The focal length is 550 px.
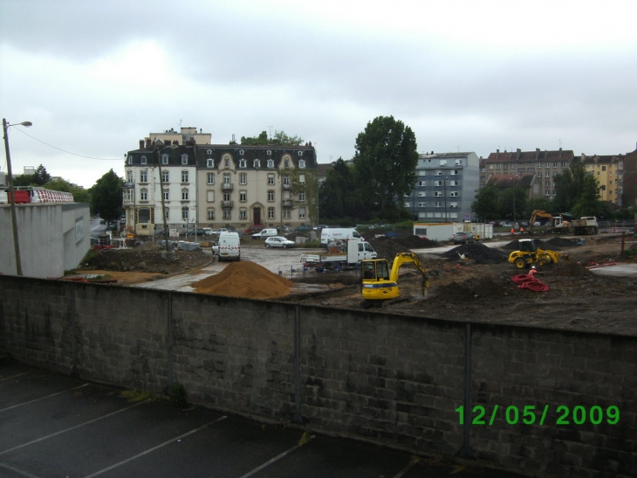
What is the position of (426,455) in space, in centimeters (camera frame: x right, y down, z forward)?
(169, 339, 866)

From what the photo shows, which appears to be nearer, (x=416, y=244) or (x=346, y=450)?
(x=346, y=450)

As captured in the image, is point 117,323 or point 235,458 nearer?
point 235,458

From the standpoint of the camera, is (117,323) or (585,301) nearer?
(117,323)

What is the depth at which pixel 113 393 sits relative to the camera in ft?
42.7

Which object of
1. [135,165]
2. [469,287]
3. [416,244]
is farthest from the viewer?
[135,165]

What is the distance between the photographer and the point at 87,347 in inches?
547

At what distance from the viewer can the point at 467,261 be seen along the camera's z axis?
44.4m

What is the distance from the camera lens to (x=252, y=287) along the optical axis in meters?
29.7

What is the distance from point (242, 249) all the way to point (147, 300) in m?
47.1

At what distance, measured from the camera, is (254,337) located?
10.8m

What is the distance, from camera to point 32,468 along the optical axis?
9.50 metres

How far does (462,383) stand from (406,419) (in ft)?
3.85

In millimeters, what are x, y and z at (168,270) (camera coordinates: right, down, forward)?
(-11125, 2335, 41125)

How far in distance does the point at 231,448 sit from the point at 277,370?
158 cm

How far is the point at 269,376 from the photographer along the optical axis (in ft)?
34.7

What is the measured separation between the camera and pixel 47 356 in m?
15.0

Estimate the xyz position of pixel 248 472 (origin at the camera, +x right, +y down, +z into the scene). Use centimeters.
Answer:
(-113, 374, 888)

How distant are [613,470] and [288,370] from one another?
5413 mm

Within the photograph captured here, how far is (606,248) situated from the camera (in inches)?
2063

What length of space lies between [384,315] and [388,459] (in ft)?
7.44

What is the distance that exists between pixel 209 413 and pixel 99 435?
2118mm

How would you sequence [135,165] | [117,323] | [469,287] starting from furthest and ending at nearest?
[135,165]
[469,287]
[117,323]
